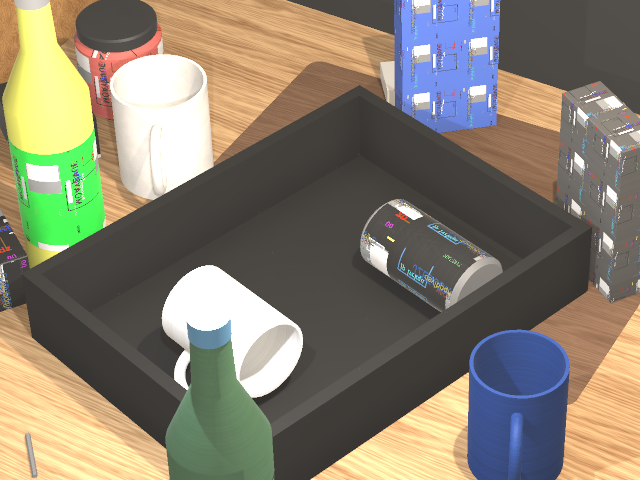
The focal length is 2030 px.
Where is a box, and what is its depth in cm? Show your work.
Location: (603, 183)
Edge pixels: (598, 81), (598, 289)
Apparent size = 289 - 81 = 208 px
Real size ≈ 18.9 cm
Depth = focal length · real size / apparent size = 2030 · 18.9 / 208 = 184.5 cm
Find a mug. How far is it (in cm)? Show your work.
Location: (515, 421)
Edge pixels: (468, 404), (566, 406)
Apparent size = √((566 - 468)² + (406 - 404)²) = 98 px
Real size ≈ 7.7 cm
Depth = focal length · real size / apparent size = 2030 · 7.7 / 98 = 159.5 cm
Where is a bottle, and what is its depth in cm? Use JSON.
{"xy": [217, 410], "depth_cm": 140.3}
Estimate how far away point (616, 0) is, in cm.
225.5
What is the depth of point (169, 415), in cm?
166.0
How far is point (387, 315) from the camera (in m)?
1.810
